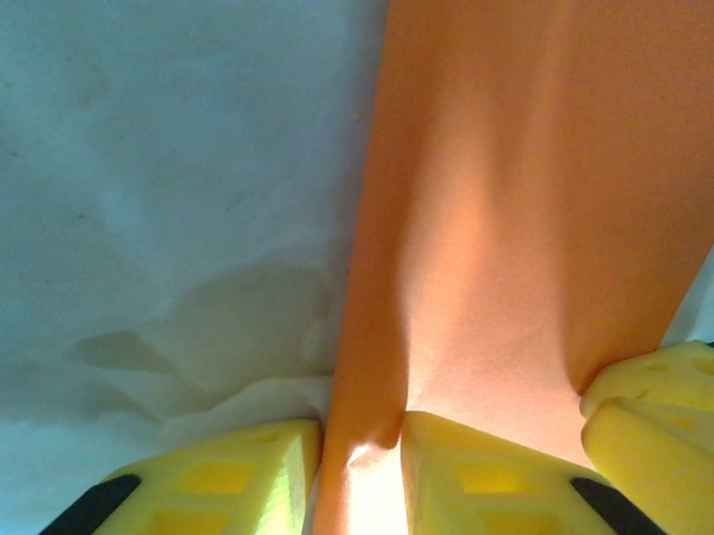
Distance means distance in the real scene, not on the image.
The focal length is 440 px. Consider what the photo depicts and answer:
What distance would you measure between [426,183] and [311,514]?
8.1cm

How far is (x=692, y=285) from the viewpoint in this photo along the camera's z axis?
0.363 ft

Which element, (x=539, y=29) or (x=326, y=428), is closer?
(x=539, y=29)

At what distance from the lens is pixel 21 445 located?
0.230 ft

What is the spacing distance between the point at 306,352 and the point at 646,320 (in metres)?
0.089

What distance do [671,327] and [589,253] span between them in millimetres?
45

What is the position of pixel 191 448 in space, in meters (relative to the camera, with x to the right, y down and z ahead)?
(-0.026, 0.029, 0.072)

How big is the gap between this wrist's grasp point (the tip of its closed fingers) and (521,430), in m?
0.050

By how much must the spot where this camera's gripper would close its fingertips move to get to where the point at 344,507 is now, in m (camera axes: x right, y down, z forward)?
(-0.002, 0.021, 0.007)

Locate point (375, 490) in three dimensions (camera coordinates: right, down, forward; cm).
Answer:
(0.6, 5.2, 10.3)

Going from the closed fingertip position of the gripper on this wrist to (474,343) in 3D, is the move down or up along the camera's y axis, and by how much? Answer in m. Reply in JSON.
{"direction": "up", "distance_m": 0.019}

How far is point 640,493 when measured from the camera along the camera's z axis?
0.293 feet

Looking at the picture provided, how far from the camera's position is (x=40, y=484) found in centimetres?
7.5

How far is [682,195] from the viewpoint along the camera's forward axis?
3.71 inches

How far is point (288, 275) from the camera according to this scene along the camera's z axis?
0.072 metres

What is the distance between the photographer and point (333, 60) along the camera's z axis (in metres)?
0.059

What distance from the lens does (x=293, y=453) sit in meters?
0.077

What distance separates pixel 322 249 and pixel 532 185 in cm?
4.0

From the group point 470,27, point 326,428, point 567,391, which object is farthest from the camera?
point 567,391

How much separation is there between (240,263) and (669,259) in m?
0.099

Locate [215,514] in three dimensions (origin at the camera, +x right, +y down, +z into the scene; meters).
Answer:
(-0.018, 0.032, 0.058)

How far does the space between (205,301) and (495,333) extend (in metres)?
0.060

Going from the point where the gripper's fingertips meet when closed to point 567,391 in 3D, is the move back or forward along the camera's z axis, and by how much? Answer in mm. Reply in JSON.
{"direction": "forward", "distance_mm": 20}

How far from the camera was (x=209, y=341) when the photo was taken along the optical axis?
0.073m

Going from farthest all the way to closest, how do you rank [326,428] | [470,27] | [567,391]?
[567,391], [326,428], [470,27]

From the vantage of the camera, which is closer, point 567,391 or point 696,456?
point 696,456
